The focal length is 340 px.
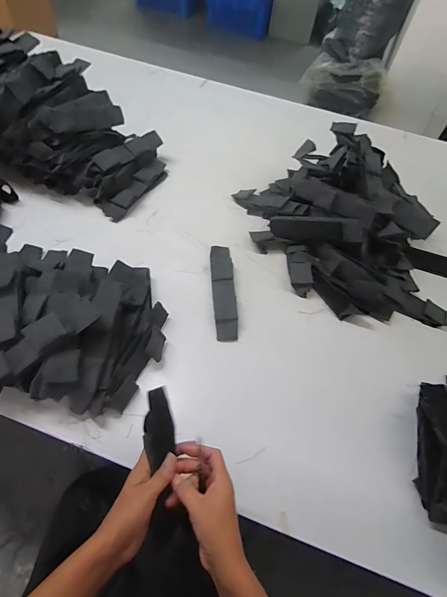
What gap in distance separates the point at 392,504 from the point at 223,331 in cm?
38.8

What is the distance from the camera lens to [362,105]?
2014 mm

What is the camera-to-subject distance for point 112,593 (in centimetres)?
49.2

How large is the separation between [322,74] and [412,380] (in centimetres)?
206.3

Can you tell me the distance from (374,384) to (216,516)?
0.387 meters

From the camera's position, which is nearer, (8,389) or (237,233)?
(8,389)

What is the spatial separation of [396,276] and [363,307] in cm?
11.3

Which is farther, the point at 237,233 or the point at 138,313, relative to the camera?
the point at 237,233

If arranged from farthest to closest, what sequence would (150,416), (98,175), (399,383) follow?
1. (98,175)
2. (399,383)
3. (150,416)

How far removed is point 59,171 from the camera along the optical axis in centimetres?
77.1

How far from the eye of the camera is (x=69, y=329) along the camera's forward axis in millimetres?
522

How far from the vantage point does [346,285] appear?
2.283 feet

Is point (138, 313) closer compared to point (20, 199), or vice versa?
point (138, 313)

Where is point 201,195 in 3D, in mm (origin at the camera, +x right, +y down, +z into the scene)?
(-58, -273, 893)

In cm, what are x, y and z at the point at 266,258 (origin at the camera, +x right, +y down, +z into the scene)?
(10.0, -9.3, 78.3)

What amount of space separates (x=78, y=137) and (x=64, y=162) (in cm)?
7.9

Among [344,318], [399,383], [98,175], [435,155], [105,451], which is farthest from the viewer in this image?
[435,155]

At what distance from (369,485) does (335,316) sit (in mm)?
308

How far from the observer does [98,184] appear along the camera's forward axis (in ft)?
2.650

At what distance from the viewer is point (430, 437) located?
54.5 cm

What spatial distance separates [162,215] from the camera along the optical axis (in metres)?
0.838

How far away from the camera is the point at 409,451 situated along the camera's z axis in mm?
554

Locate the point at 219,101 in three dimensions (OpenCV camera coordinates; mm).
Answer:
(-13, -672, 1145)
